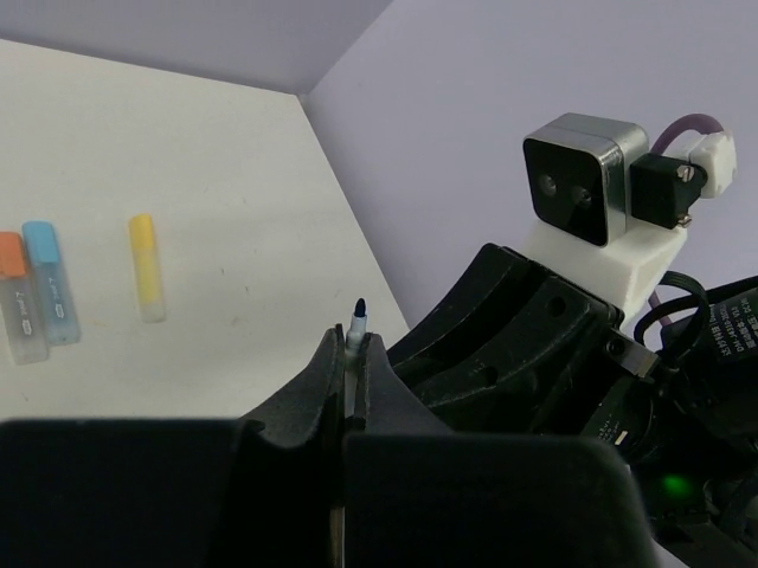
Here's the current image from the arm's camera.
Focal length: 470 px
the blue cap depth from viewpoint = 41.6 centimeters
length of the translucent light blue highlighter = 11.6 centimeters
lens-to-translucent light blue highlighter distance = 40.3 centimeters
the translucent light blue highlighter near (62, 324) to the blue cap near (40, 239) dist = 8.2 centimeters
